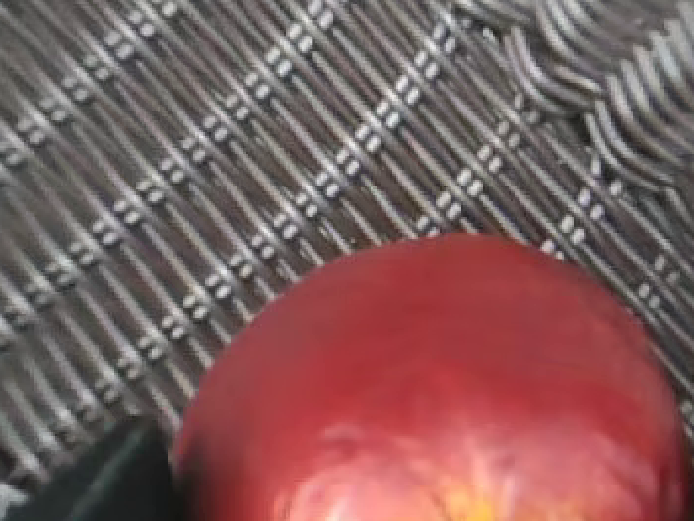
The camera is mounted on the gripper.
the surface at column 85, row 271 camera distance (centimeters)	18.9
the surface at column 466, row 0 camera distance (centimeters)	17.8
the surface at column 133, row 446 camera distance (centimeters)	11.0
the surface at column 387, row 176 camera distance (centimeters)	18.4
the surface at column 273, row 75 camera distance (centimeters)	18.4
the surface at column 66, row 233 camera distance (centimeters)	18.8
